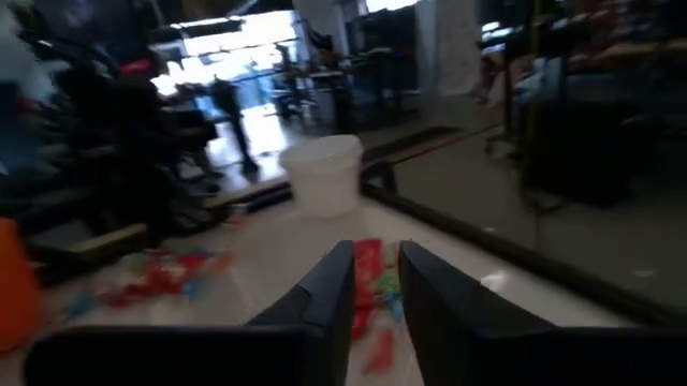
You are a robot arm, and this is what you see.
What's the camera's distance to the surface at (120, 93)?
=> roughly 0.46 m
In the actual world, the surface at (637, 250) is how far from the surface at (433, 101)?
=> roughly 4.05 m
Depth check: which is nearer the camera, the surface at (438, 24) or the surface at (9, 128)?
=> the surface at (9, 128)
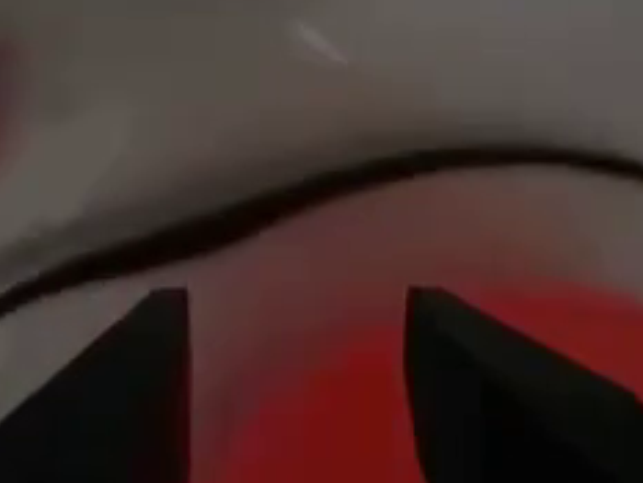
What's the camera's distance to the surface at (122, 376)?
=> roughly 0.08 m
In the actual world, the surface at (616, 169) is how far from the surface at (567, 448)?
=> roughly 0.17 m
Depth check: which is nearer the camera, the surface at (616, 169) or the surface at (155, 34)?
=> the surface at (155, 34)
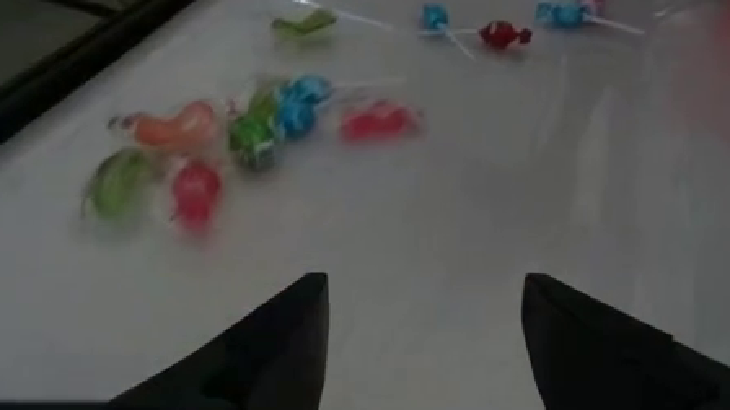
What's the camera's distance to the surface at (316, 52)?
=> roughly 0.40 m
In the actual world, the surface at (450, 130) is how far from the surface at (316, 52)?
=> roughly 0.13 m
Depth check: which is nearer the camera, the surface at (255, 160) or the surface at (61, 373)?
=> the surface at (61, 373)
